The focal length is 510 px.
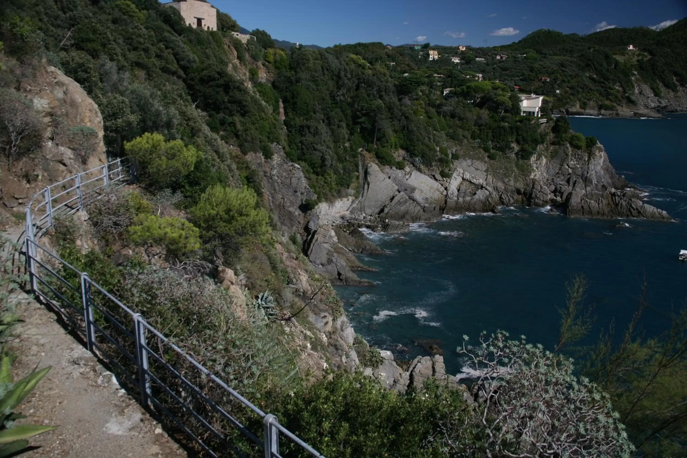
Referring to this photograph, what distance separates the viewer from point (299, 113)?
49875mm

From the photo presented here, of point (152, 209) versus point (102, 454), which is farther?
point (152, 209)

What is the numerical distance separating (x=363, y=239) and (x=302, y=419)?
3452cm

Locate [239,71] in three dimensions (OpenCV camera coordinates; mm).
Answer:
(-10088, -15272, 49188)

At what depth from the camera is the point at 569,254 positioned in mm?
37781

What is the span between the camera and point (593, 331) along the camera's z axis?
26578mm

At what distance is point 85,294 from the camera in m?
5.84

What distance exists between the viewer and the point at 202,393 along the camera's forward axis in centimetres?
473

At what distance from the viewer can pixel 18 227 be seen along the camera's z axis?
10422 millimetres

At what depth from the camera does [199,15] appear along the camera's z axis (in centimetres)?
5034

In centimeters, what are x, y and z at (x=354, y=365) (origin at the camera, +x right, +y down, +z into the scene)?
(38, 493, 1823)

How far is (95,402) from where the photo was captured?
5.20 metres

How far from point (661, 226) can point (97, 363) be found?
4851cm

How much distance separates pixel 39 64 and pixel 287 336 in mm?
12525

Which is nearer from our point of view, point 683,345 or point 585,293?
point 683,345

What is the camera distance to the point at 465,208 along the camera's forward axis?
49.6m

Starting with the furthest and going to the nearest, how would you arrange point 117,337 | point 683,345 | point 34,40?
point 34,40
point 683,345
point 117,337

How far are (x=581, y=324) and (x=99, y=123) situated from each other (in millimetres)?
20944

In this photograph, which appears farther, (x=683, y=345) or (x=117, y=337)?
(x=683, y=345)

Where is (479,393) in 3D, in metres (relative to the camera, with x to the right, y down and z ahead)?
(4.48, 5.41, 16.69)

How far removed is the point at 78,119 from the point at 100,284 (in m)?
11.6

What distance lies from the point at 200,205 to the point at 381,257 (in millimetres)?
22698

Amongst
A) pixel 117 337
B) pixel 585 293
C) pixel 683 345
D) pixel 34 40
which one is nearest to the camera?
pixel 117 337
